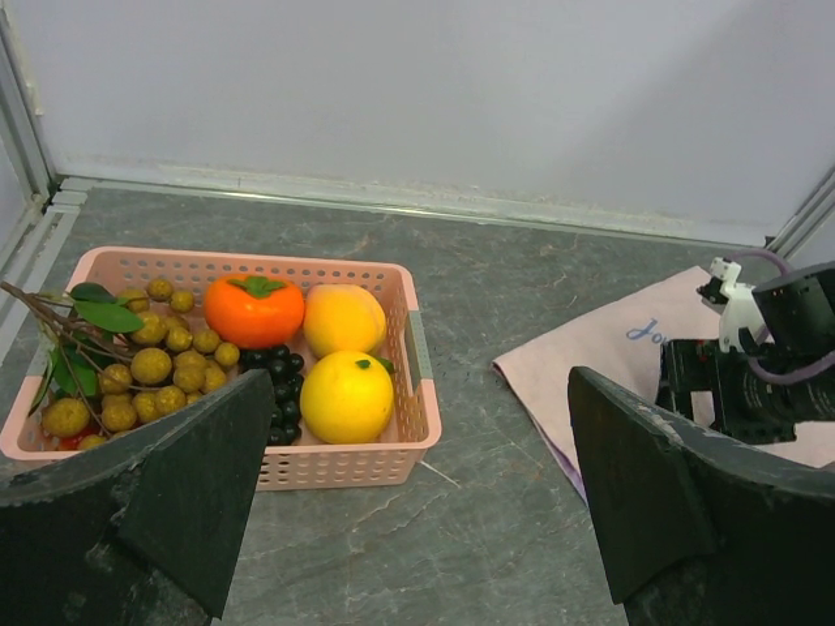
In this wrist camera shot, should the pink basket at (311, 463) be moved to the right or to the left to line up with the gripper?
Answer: Right
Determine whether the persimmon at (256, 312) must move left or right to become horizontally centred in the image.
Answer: Right
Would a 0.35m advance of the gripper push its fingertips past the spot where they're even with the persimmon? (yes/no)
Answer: Yes
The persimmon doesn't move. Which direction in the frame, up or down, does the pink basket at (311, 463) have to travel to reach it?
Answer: Up
